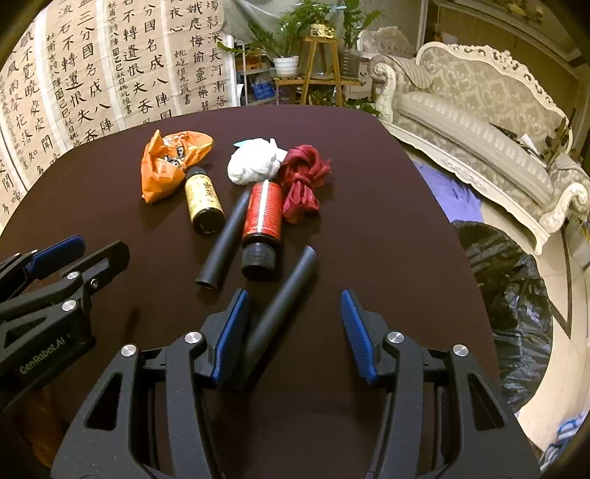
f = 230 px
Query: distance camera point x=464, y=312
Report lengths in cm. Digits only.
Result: 11.7
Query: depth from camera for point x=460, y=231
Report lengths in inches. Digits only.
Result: 10.1
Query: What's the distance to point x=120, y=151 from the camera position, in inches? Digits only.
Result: 10.4
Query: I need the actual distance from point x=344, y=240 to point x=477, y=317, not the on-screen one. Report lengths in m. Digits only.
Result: 0.114
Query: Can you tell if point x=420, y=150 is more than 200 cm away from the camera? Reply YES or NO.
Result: NO
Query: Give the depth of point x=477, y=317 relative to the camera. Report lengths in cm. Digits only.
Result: 11.3
